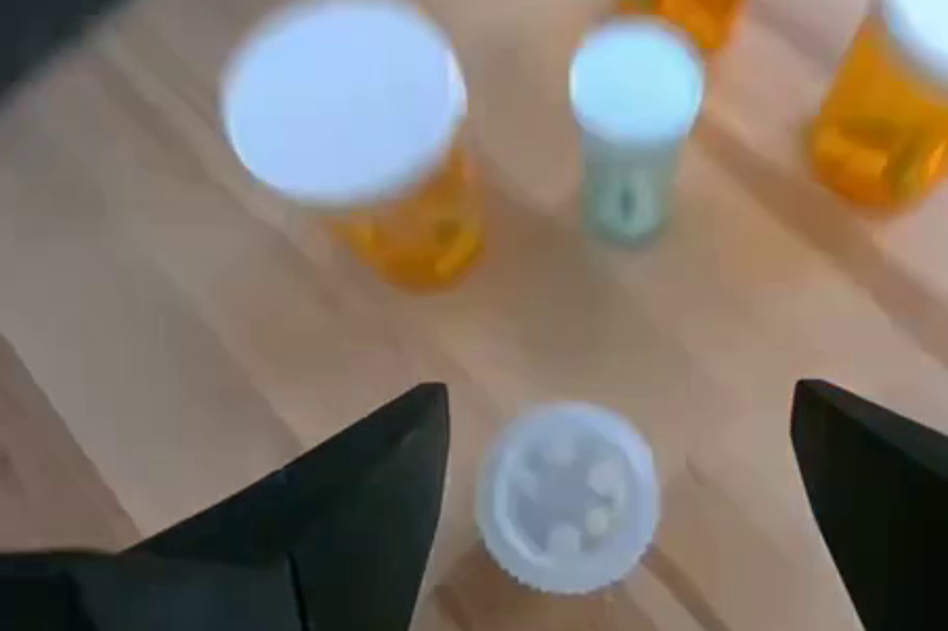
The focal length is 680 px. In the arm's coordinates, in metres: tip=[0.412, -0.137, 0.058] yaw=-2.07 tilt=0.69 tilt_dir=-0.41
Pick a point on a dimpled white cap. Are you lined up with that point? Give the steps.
Dimpled white cap: pixel (567, 495)
Going straight down, the gripper lands at: (633, 411)
Error right in the image ≈ -0.011 m
Error up in the image ≈ -0.014 m
Image right, in the arm's axes = (cos(yaw), sin(yaw)) = (cos(-2.07), sin(-2.07)) = (-0.479, -0.878)
Image up, in the arm's axes = (-sin(yaw), cos(yaw)) = (0.878, -0.479)
Move = error right × image right + error up × image up = -0.011 × (-0.479, -0.878) + (-0.014) × (0.878, -0.479) = (-0.007, 0.016) m
Target = tip + move = (0.412, -0.137) + (-0.007, 0.016) = (0.405, -0.121) m
Distance to move = √((-0.007)² + 0.016²) = 0.017 m
Lined up (within 0.02 m)? 0.017 < 0.02, so yes
